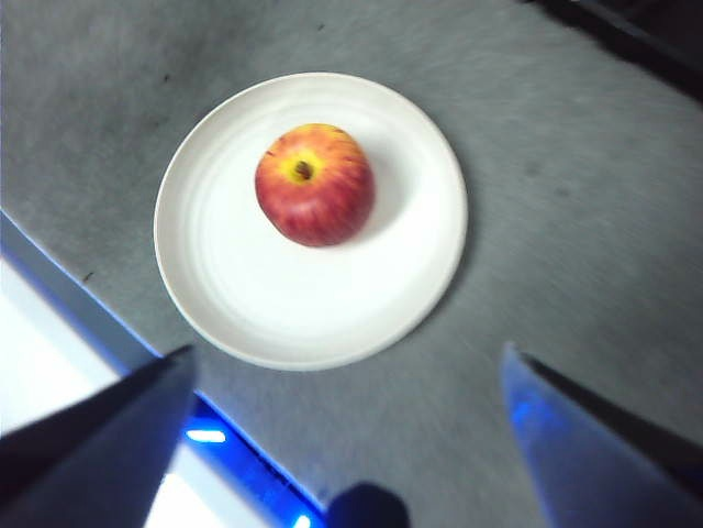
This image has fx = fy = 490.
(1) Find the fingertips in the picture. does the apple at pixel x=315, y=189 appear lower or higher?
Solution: Higher
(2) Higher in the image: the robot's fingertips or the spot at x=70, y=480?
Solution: The robot's fingertips
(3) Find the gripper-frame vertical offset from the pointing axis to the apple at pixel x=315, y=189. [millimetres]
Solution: Up 11 mm
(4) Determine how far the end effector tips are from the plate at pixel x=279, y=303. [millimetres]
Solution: 207 mm
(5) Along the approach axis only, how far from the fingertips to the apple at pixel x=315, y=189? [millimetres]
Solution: 153 mm
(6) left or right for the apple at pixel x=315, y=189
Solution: Left
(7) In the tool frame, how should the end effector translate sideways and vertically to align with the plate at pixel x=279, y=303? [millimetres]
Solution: Left 54 mm / down 73 mm
